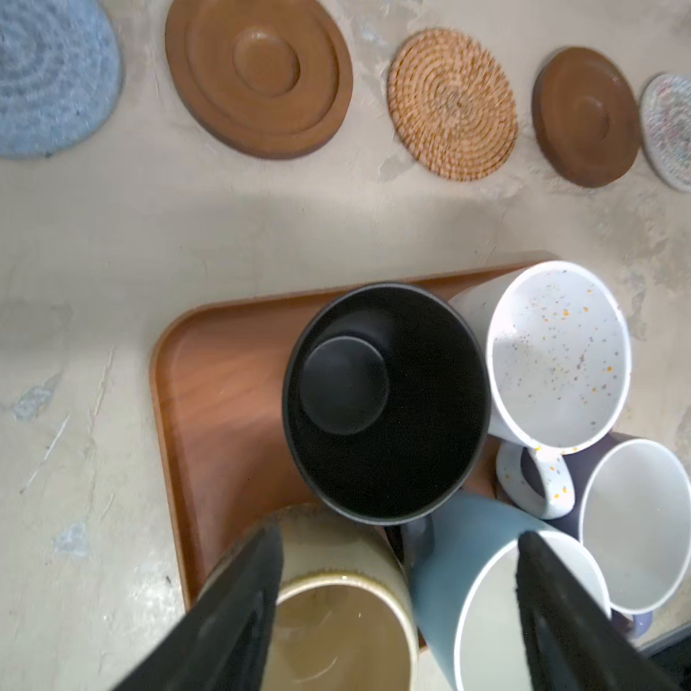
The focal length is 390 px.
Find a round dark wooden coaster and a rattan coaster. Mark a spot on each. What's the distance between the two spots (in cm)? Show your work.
Round dark wooden coaster: pixel (259, 56), depth ≈ 24.1 cm
Rattan coaster: pixel (451, 102), depth ≈ 28.8 cm
Gap in the image plane ≈ 12.6 cm
Depth gap = 28.8 - 24.1 = 4.7 cm
Distance = sqrt(gap in the image plane^2 + depth gap^2) = sqrt(12.6^2 + 4.7^2) = 13.4 cm
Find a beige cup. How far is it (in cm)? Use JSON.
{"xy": [344, 641], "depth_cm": 20.2}
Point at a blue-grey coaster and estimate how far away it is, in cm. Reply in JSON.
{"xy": [2, 75], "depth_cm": 19.8}
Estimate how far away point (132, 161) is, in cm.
22.1
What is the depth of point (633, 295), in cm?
34.4
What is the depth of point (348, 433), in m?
0.244
